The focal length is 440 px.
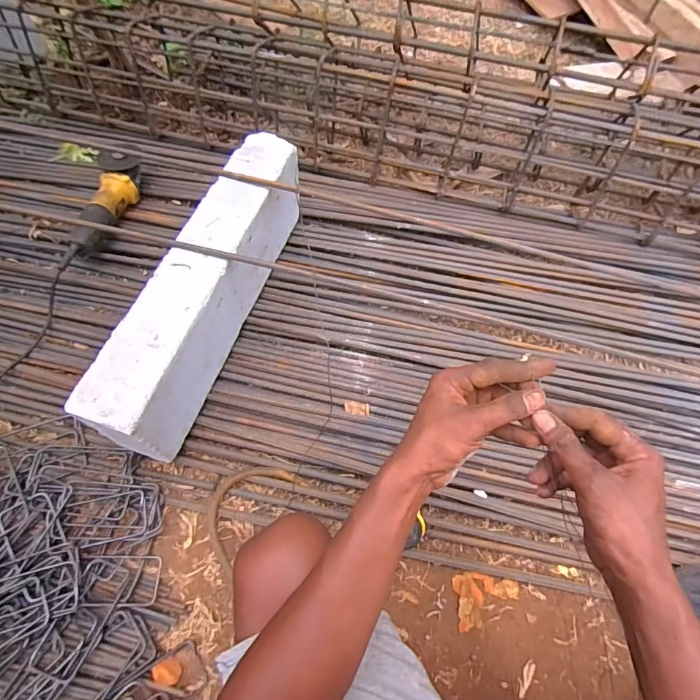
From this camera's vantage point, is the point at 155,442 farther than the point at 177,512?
No

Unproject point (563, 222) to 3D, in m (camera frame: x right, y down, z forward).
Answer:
(0.490, -0.292, 1.002)

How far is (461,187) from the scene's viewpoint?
1.13 meters

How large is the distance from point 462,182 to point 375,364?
0.58m

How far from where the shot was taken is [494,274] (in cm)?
99.9

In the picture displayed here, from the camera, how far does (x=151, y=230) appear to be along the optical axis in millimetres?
1013

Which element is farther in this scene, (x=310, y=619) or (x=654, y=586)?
(x=310, y=619)

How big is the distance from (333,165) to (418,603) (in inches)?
39.18

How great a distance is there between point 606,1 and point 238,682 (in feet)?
6.23

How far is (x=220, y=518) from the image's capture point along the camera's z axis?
2.440 feet

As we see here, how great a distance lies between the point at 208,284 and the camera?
680 mm

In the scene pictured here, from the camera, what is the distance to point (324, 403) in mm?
819

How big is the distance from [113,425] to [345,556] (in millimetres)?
378

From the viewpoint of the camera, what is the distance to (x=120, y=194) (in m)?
1.01

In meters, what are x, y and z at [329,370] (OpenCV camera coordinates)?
(-0.041, 0.041, 0.856)

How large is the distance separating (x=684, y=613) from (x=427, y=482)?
193 millimetres

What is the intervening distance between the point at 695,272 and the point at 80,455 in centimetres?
130.5

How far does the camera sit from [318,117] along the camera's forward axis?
1.13m

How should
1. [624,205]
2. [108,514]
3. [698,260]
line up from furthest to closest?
1. [624,205]
2. [698,260]
3. [108,514]

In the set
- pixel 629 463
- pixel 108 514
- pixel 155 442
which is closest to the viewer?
pixel 629 463

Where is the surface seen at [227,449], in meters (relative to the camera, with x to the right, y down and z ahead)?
(-0.224, 0.183, 0.797)

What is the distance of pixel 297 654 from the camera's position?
13.49 inches

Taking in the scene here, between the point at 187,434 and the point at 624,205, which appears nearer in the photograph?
the point at 187,434
